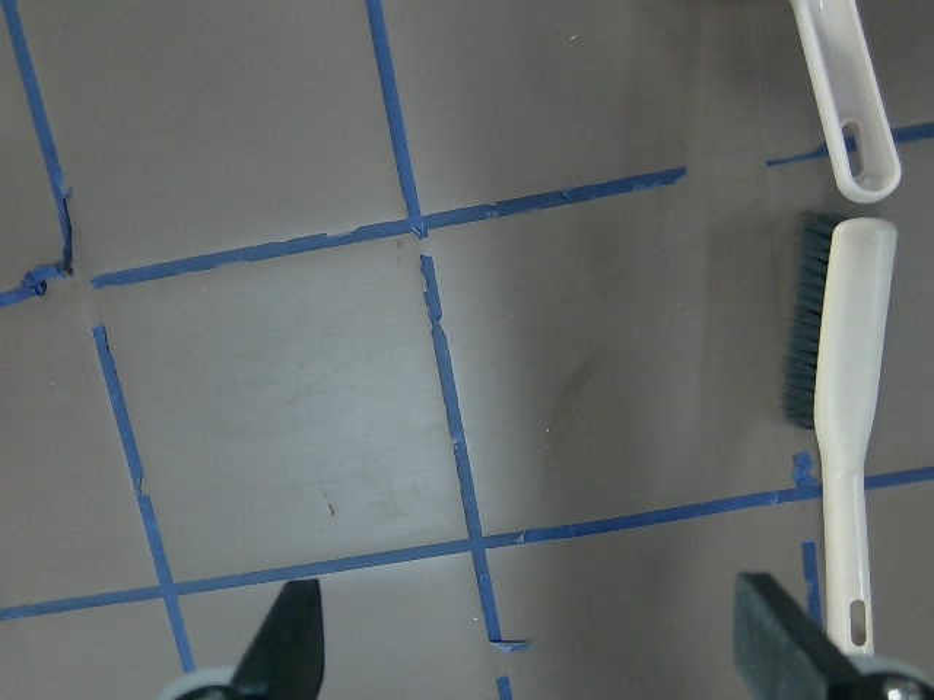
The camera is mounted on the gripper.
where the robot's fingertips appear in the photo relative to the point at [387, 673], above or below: Above.
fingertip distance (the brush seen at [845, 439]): 14 inches.
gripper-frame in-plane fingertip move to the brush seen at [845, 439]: 9 inches right, then 1 inch down.
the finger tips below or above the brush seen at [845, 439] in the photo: Below.
